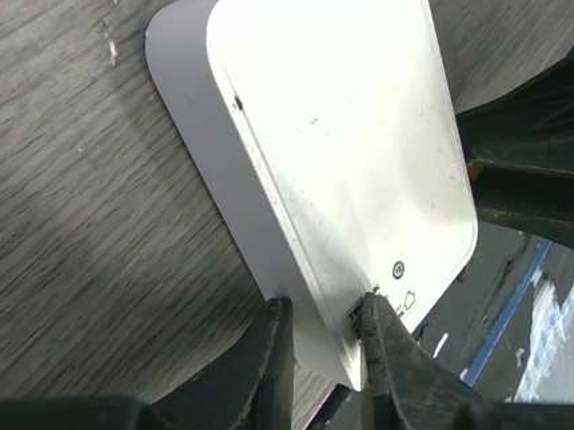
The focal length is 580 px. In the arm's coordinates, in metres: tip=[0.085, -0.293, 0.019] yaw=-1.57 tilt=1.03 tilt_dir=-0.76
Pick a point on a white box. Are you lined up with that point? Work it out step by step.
White box: pixel (297, 66)
Where the gripper would land, going straight down: (291, 295)
Error right in the image ≈ -0.019 m
Error up in the image ≈ 0.057 m
Image right, in the arm's axes = (cos(yaw), sin(yaw)) = (cos(-1.57), sin(-1.57)) = (0.001, -1.000)
Image up, in the arm's axes = (-sin(yaw), cos(yaw)) = (1.000, 0.001)
Move = error right × image right + error up × image up = -0.019 × (0.001, -1.000) + 0.057 × (1.000, 0.001) = (0.057, 0.019) m
Target = tip + move = (0.085, -0.293) + (0.057, 0.019) = (0.142, -0.274) m
Length of the move = √(0.057² + 0.019²) = 0.060 m
Lined up (within 0.02 m)? 0.060 ≥ 0.02, so no
